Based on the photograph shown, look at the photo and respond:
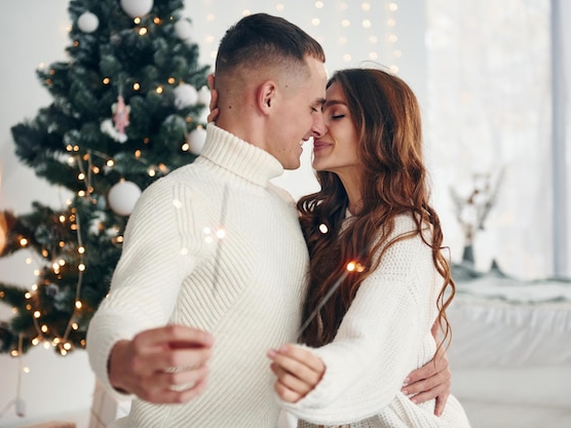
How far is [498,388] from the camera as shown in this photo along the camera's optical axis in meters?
2.63

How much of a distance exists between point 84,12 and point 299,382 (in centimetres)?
185

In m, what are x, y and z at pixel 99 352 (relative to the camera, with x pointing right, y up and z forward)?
(-0.21, -0.16, 0.88)

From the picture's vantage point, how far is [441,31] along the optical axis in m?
5.54

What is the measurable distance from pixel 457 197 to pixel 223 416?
3.58 metres

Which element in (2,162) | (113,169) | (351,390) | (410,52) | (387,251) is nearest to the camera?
(351,390)

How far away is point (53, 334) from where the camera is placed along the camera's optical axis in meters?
2.49

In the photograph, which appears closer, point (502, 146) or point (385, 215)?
point (385, 215)

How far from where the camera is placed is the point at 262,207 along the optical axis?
128cm

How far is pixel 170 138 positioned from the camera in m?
2.37

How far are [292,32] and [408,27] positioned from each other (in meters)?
4.10

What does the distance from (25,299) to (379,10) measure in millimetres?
3276

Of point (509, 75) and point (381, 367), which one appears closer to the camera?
point (381, 367)

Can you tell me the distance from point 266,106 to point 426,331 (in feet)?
1.63

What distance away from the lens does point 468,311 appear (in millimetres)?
2711

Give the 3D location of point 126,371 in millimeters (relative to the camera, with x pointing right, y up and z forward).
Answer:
(-169, -167, 814)

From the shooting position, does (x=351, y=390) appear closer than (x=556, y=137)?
Yes

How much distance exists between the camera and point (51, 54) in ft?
10.7

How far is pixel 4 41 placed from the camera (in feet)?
10.2

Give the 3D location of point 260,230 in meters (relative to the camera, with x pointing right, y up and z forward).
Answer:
(-0.04, -0.03, 1.22)

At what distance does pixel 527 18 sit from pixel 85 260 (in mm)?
4264

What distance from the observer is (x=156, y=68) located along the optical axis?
2.44 metres

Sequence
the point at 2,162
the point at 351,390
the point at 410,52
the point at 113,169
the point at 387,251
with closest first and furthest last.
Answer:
the point at 351,390 → the point at 387,251 → the point at 113,169 → the point at 2,162 → the point at 410,52
